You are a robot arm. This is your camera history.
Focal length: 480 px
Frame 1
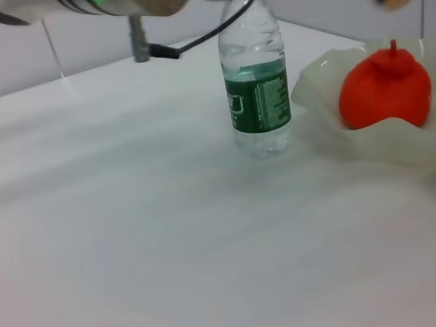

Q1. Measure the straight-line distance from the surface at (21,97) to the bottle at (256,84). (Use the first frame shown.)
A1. 19.1 inches.

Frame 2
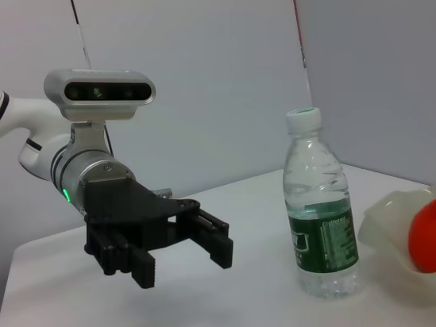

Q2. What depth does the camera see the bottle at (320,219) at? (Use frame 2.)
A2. 17.1 inches.

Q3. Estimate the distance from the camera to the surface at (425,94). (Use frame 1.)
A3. 17.8 inches.

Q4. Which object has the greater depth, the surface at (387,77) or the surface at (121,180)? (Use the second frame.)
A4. The surface at (387,77).

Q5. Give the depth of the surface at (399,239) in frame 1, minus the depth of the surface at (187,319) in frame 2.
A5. -5.0 inches.

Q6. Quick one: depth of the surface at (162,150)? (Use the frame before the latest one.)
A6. 20.5 inches.

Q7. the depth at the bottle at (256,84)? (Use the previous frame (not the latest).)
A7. 16.9 inches.

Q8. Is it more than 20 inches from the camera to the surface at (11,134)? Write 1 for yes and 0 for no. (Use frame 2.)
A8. 1

